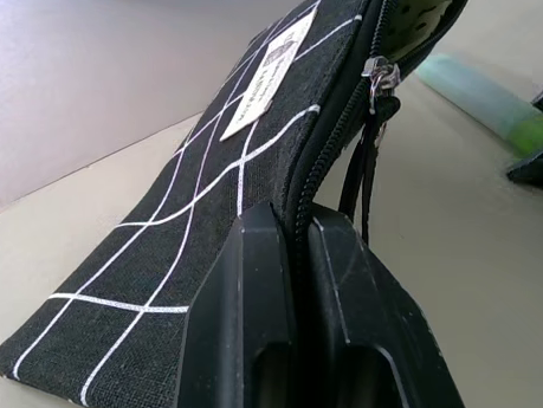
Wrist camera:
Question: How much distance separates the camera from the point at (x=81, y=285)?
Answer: 6.1 inches

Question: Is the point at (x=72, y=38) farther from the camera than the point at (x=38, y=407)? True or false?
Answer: true

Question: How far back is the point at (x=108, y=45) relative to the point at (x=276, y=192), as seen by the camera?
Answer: 7.4 inches

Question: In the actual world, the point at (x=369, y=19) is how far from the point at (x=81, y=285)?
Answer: 4.8 inches

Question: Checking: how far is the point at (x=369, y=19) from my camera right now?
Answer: 4.6 inches

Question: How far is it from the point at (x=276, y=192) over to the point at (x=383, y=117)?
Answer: 1.3 inches

